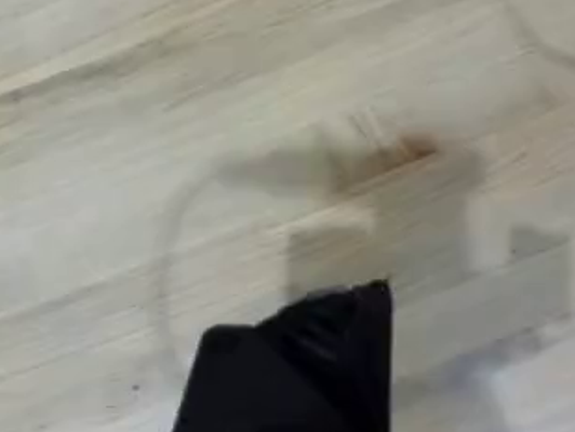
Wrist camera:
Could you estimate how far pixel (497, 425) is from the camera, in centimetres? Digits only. 45.6
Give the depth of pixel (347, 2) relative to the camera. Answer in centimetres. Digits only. 46.8
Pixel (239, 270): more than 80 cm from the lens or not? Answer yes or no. No
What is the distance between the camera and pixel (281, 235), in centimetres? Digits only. 47.0
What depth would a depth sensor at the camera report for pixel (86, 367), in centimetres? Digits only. 48.0
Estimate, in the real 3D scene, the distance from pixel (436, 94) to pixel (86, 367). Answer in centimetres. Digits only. 30.2
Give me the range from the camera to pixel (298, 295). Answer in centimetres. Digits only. 46.9
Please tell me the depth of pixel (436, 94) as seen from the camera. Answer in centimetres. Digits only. 46.2
